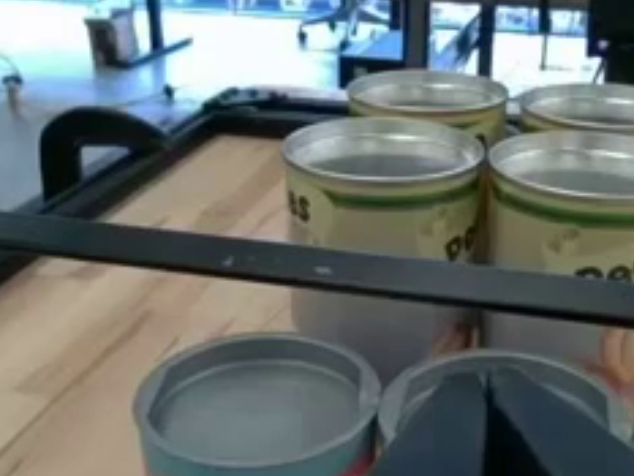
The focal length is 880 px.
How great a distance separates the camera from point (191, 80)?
4.262 meters

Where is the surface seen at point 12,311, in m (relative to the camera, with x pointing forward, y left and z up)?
(0.501, 0.166, -0.041)

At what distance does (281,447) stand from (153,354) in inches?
8.77

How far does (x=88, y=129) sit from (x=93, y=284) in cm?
21.6

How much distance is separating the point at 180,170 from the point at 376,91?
374 millimetres

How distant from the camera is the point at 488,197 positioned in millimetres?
289

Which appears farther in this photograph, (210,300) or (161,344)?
(210,300)

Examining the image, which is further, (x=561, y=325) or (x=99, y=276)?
(x=99, y=276)

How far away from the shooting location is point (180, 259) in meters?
0.134

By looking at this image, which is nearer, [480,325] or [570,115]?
[480,325]

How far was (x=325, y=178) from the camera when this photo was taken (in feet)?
0.909

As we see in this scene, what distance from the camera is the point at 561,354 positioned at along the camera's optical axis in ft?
0.906

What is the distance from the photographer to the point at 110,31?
4.535 metres

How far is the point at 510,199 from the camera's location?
273mm

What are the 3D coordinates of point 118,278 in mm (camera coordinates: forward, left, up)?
(538, 117, -25)

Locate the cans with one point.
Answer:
(387, 224)

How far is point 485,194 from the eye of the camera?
0.291 metres

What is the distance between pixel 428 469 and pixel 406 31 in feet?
6.770
